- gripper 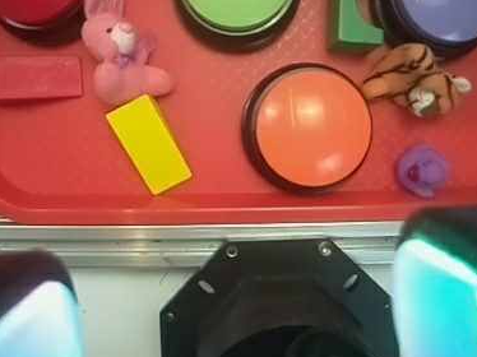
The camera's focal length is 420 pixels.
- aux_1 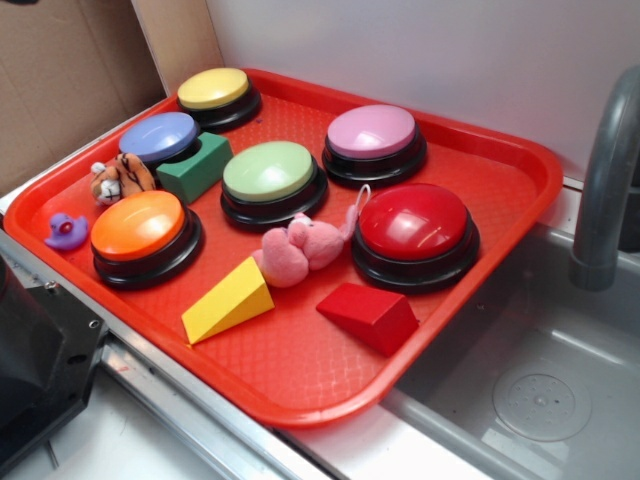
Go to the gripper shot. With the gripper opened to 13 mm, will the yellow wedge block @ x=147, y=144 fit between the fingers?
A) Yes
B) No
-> B
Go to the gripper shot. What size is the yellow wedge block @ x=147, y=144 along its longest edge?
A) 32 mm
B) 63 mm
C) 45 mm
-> B
